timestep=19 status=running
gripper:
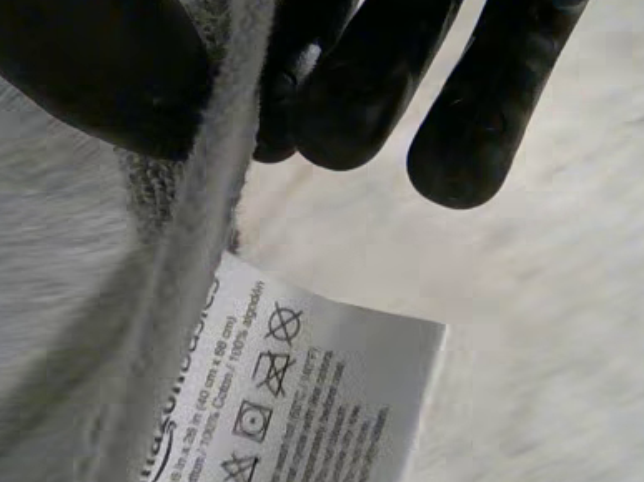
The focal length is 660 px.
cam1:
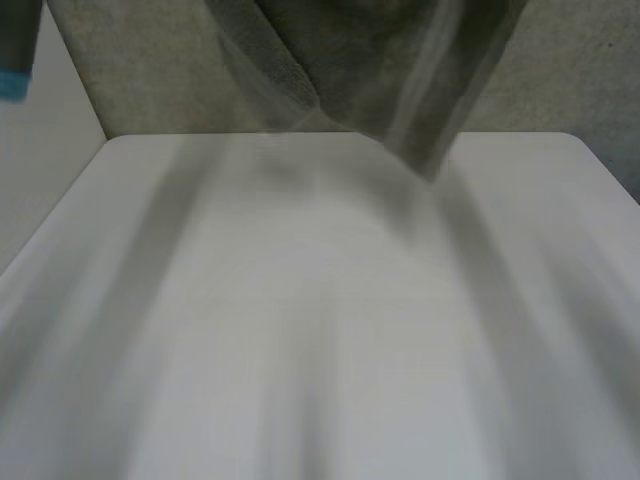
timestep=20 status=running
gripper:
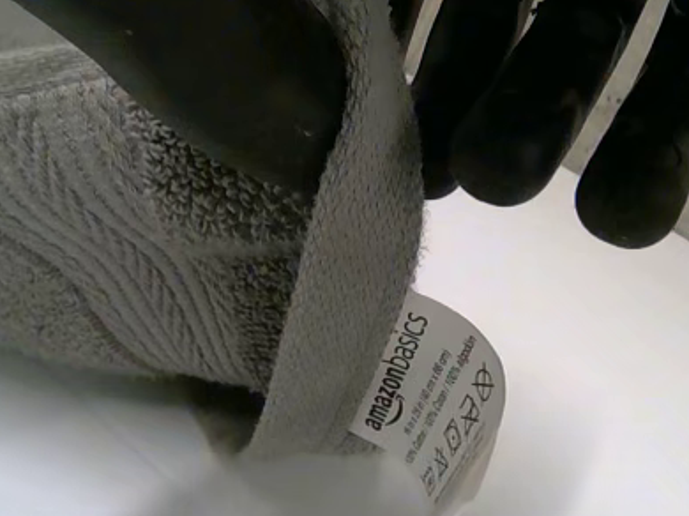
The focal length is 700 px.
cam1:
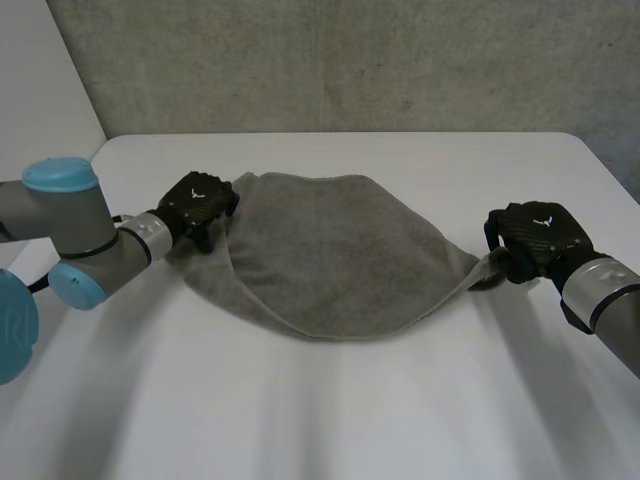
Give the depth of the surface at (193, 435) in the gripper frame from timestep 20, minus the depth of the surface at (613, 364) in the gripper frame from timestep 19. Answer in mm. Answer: -404 mm
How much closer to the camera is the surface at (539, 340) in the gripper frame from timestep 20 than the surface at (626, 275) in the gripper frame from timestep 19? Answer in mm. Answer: 312 mm
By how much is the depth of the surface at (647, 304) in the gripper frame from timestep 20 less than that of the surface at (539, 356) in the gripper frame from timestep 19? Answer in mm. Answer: 172 mm
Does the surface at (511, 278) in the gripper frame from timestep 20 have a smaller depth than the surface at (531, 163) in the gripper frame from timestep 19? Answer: yep
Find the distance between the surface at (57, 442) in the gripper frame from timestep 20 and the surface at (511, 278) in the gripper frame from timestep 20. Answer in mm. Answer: 266 mm
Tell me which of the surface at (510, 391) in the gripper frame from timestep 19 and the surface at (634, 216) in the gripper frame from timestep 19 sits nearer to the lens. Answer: the surface at (510, 391) in the gripper frame from timestep 19
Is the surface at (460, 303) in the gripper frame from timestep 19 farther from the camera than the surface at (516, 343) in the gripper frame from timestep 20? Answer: yep
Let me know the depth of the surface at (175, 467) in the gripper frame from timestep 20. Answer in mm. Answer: 188 mm
